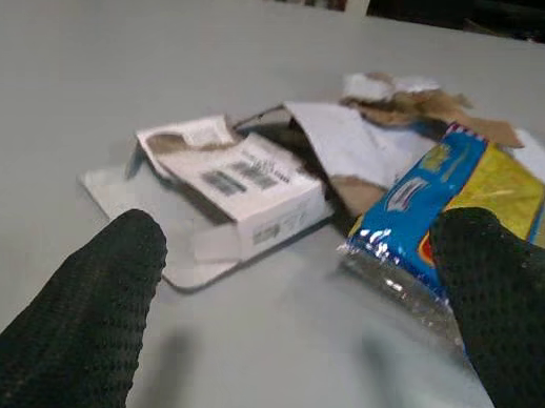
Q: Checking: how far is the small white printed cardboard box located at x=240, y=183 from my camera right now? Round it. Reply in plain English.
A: The small white printed cardboard box located at x=240, y=183 appears at a camera distance of 8 in.
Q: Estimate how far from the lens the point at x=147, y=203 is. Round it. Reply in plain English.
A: From the viewpoint of this photo, the point at x=147, y=203 is 8 in away.
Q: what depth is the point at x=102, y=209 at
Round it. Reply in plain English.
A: Looking through the camera, the point at x=102, y=209 is about 8 in away.
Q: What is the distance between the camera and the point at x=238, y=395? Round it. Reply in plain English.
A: From where the picture was taken, the point at x=238, y=395 is about 6 in away.
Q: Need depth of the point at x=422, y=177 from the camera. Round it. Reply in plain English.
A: The point at x=422, y=177 appears at a camera distance of 8 in.
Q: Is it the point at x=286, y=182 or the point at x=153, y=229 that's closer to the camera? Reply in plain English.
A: Between the point at x=286, y=182 and the point at x=153, y=229, the lens is nearest to the point at x=153, y=229.
